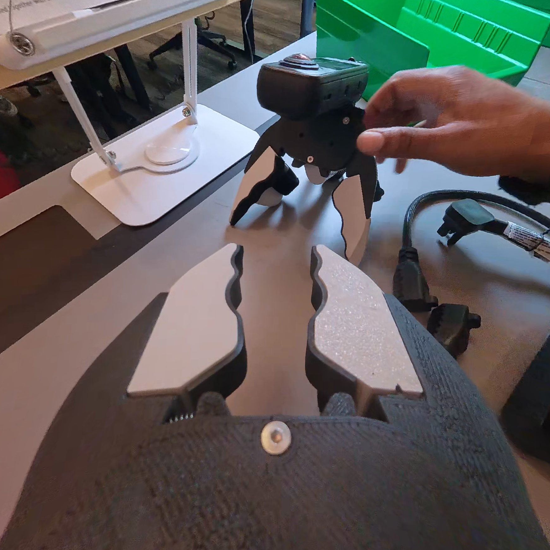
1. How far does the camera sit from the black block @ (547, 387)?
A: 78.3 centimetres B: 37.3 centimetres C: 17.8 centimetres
C: 17.8 centimetres
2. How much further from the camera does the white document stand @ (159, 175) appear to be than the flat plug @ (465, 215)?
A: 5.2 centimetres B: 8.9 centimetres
B: 8.9 centimetres
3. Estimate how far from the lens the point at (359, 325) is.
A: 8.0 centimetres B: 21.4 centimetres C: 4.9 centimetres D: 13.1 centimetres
A: 8.0 centimetres
